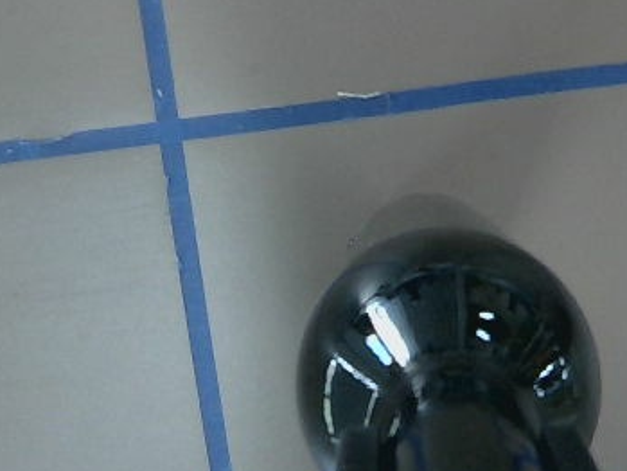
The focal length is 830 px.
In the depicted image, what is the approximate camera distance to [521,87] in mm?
364

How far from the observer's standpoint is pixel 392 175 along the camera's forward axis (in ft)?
1.231

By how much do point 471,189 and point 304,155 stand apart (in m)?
0.078

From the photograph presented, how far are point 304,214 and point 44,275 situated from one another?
0.397 feet

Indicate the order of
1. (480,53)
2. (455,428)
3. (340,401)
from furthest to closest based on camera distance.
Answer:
(480,53) > (340,401) > (455,428)

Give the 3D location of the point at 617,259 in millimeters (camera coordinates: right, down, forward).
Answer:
(141, 12, 377)

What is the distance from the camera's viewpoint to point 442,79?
365 mm

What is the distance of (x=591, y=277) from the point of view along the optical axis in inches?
14.93

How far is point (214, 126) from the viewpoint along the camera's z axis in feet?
1.232

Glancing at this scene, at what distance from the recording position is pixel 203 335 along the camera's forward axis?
395 mm

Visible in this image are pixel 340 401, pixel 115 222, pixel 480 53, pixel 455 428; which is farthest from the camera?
pixel 115 222

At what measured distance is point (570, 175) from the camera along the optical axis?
14.58 inches

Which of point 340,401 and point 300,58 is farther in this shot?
point 300,58

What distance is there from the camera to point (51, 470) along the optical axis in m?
0.412

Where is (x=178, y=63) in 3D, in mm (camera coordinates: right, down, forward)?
(-59, -76, 371)

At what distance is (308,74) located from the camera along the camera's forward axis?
36.8 cm

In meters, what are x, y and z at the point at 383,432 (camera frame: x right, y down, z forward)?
(0.013, 0.037, 0.159)

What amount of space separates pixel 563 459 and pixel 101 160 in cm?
28.4

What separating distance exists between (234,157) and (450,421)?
25.2cm

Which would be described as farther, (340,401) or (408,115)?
(408,115)

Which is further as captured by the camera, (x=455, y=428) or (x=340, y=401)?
(x=340, y=401)

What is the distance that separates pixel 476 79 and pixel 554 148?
0.047m

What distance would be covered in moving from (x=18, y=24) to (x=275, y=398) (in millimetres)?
203
